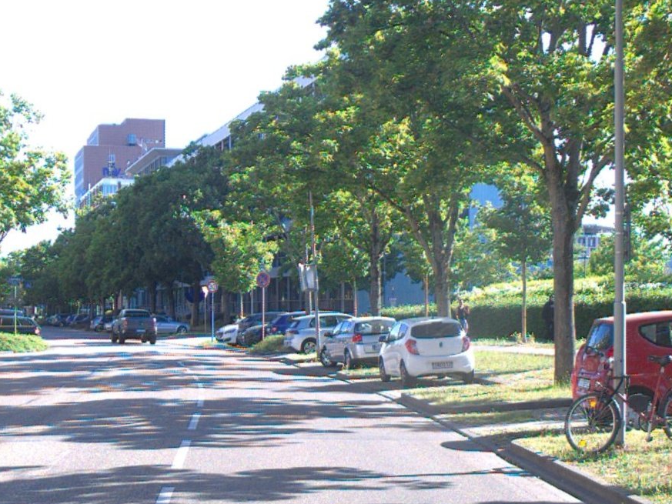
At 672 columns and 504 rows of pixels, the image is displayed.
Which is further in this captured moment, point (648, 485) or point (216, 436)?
point (216, 436)

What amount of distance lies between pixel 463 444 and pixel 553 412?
396 centimetres

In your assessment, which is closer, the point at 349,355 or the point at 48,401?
the point at 48,401

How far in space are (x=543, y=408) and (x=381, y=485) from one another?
900cm

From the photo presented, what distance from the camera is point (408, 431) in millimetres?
17243

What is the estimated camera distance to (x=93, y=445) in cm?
1510

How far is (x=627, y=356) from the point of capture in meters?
13.6

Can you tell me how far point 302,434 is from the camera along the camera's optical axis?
1640 cm

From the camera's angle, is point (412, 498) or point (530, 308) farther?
point (530, 308)

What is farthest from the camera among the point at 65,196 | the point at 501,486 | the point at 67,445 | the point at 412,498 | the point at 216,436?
the point at 65,196

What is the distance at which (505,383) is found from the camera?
83.9 feet

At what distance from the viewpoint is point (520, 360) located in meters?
33.2

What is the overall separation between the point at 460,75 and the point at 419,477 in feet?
28.7

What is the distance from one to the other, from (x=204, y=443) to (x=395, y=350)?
46.5 feet

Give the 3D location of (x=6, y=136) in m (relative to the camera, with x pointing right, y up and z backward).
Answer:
(-14.43, 4.83, -54.28)

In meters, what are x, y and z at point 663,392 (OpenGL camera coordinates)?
(3.54, -1.45, -13.50)

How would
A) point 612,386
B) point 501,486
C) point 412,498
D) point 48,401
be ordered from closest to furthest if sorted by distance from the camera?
point 412,498
point 501,486
point 612,386
point 48,401

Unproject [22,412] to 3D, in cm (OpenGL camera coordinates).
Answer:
(-539, -262, -2110)

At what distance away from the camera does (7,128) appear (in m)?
55.9

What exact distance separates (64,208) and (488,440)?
4096 cm

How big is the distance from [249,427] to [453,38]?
28.8ft

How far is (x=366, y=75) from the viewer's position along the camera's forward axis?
70.0 feet

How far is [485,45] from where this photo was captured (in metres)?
19.9
